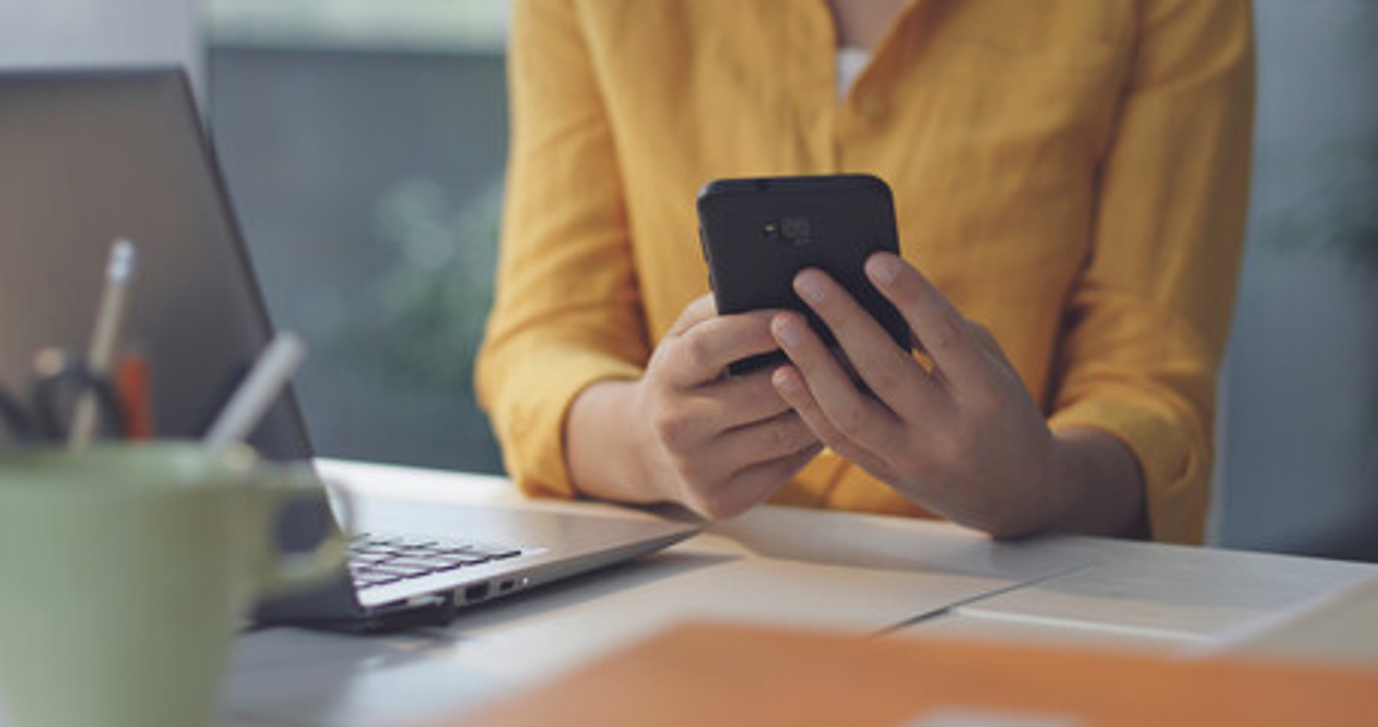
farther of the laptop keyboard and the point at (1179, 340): point at (1179, 340)
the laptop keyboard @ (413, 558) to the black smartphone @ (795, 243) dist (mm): 183
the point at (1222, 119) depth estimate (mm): 1202
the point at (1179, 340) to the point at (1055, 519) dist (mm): 173
